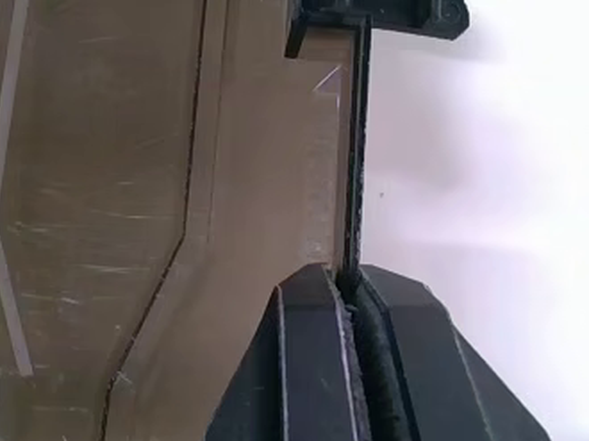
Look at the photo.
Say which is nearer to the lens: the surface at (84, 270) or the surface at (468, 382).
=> the surface at (468, 382)
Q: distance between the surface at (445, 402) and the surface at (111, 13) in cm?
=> roughly 9.1 centimeters
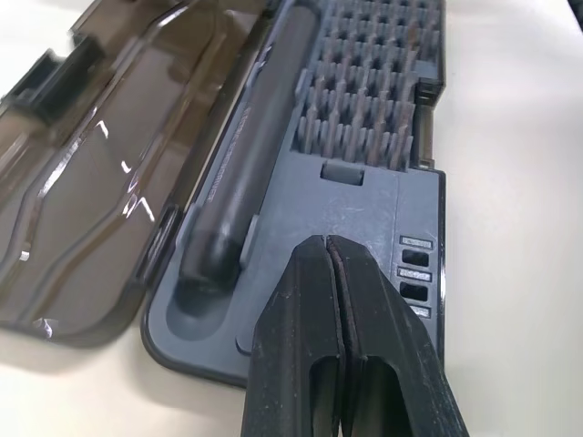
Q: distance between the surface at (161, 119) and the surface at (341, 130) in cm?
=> roughly 7.1 centimeters
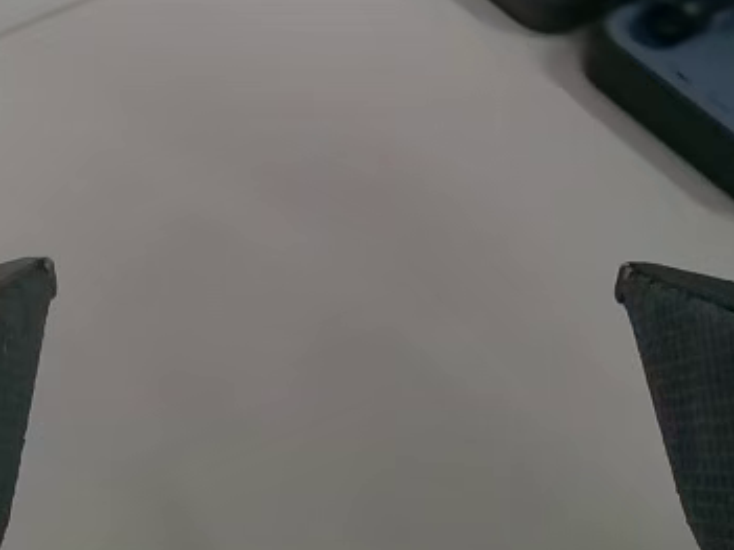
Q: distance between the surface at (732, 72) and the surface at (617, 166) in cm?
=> roughly 4.6 centimeters
